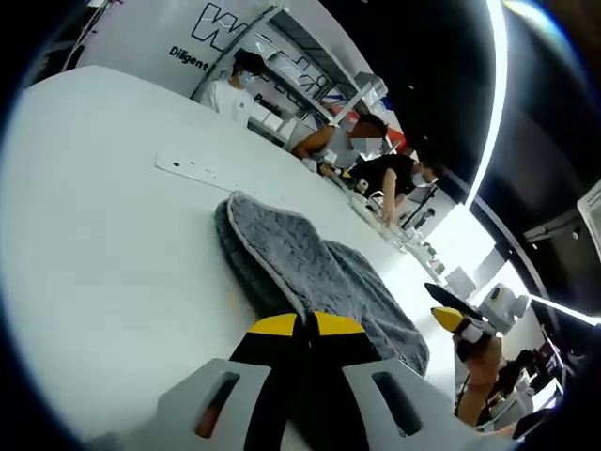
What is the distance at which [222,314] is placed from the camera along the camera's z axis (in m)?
0.128

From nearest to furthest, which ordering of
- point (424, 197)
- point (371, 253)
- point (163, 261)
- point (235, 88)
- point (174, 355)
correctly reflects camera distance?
point (174, 355) → point (163, 261) → point (371, 253) → point (235, 88) → point (424, 197)

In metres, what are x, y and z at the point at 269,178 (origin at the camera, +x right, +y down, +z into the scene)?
(-0.080, -0.106, 0.445)

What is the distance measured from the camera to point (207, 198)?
0.730 ft

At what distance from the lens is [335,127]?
50.58 inches

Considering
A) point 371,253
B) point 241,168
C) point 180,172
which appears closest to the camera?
point 180,172

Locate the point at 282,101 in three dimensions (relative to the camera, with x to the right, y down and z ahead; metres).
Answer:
(-0.295, -1.691, 2.327)

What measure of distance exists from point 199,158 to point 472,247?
19.658 ft

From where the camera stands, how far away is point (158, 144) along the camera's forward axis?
0.223m

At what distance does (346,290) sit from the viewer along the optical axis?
258 mm

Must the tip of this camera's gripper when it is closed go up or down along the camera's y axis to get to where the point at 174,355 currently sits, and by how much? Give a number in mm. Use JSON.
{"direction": "down", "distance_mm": 26}

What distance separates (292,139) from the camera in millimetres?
1475

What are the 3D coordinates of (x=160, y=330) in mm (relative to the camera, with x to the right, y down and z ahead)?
(-87, 64, 84)

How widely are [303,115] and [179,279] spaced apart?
118.59 inches

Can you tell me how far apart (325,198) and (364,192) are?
2.966 feet

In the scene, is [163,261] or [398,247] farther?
[398,247]

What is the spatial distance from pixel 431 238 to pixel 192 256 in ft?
19.704

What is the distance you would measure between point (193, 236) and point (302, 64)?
9.314 feet

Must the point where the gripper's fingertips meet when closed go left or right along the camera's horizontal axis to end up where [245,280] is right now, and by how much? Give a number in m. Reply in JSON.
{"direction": "left", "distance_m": 0.049}

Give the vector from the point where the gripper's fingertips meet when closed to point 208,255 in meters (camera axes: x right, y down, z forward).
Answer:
(-0.082, -0.024, 0.039)

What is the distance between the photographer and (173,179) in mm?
198

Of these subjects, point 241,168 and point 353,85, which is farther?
point 353,85

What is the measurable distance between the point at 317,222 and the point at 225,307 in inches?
12.88

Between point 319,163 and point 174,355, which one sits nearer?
point 174,355

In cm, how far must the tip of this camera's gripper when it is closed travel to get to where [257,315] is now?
4.9

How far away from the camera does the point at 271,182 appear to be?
1.439 ft

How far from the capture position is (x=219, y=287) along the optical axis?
14.5 centimetres
